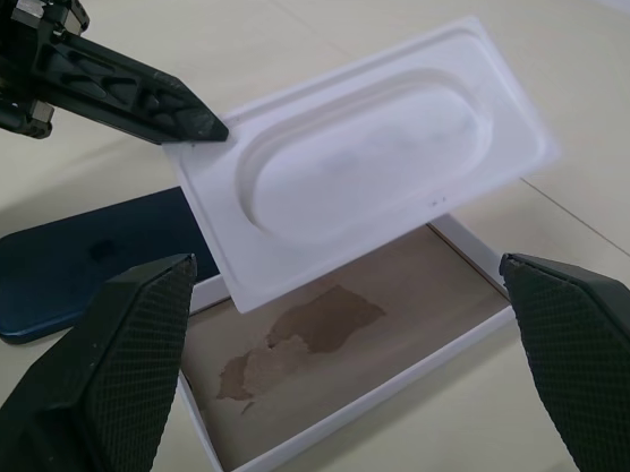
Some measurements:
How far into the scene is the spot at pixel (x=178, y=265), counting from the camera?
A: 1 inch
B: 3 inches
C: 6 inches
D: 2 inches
B
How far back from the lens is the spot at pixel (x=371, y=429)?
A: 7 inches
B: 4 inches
A
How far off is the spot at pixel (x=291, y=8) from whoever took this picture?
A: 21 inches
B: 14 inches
A
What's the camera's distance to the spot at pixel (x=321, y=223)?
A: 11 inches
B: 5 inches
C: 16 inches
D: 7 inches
D
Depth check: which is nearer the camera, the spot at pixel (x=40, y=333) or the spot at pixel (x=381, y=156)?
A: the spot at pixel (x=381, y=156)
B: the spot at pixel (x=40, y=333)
A
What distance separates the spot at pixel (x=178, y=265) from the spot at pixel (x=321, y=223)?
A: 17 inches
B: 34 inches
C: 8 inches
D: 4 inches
D
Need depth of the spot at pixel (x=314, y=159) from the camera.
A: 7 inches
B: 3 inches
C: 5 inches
A
